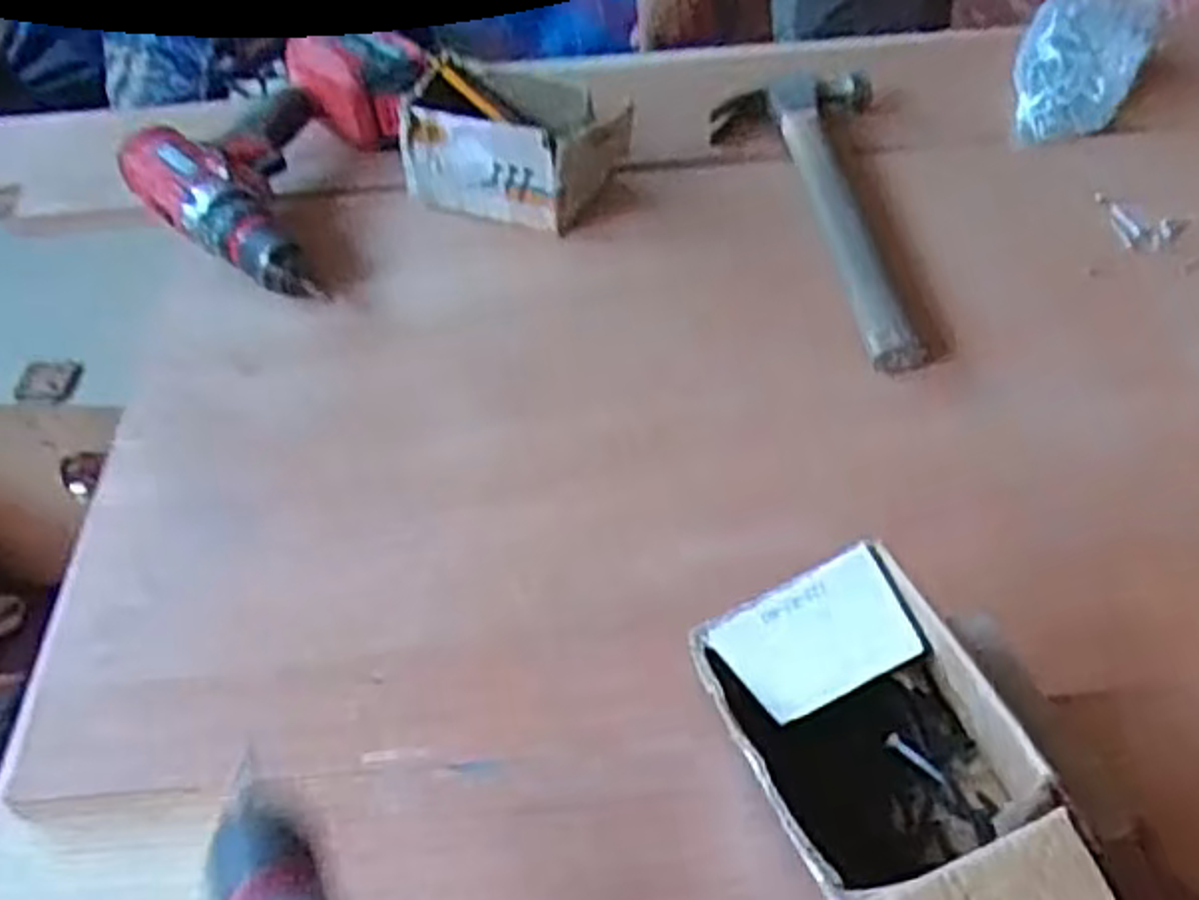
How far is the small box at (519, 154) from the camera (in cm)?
82.0
